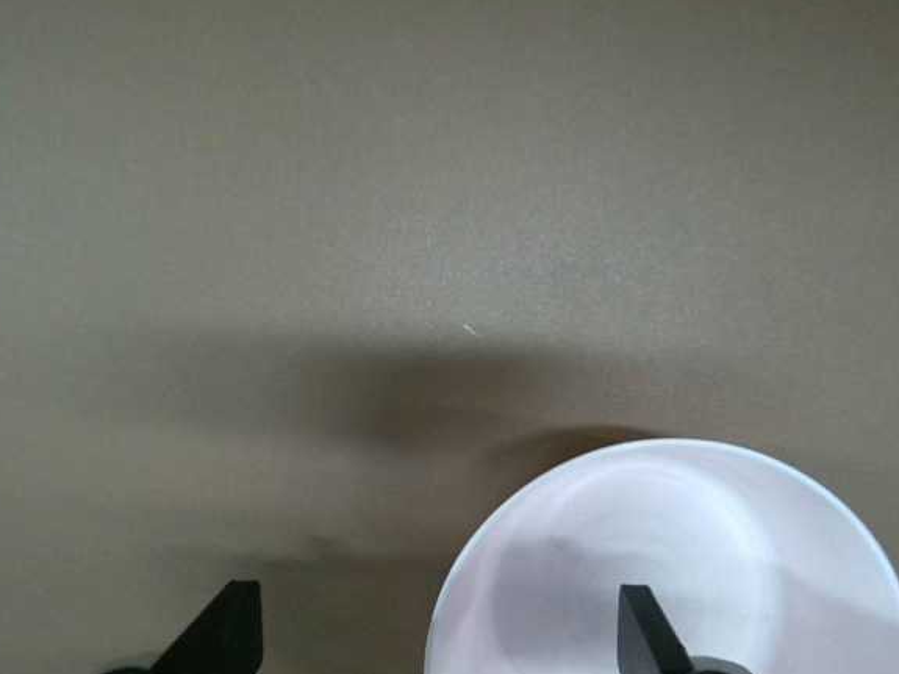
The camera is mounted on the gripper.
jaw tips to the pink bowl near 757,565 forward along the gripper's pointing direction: 0.9 inches
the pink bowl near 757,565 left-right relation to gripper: right
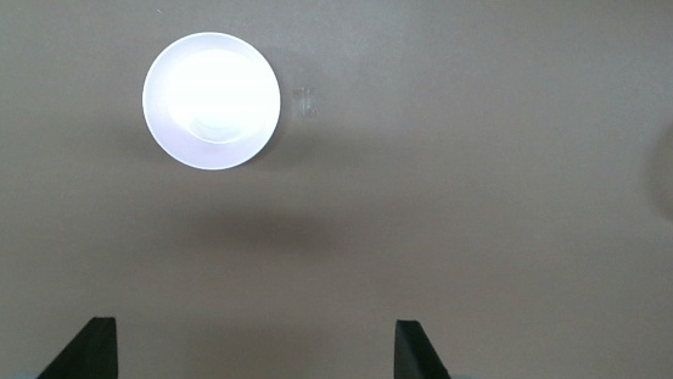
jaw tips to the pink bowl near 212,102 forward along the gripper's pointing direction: 11.5 inches
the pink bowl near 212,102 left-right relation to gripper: left
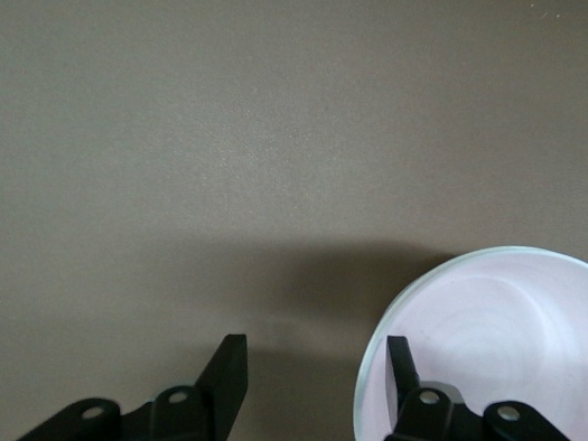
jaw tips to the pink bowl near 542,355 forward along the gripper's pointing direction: 1.2 inches
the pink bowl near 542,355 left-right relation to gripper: right
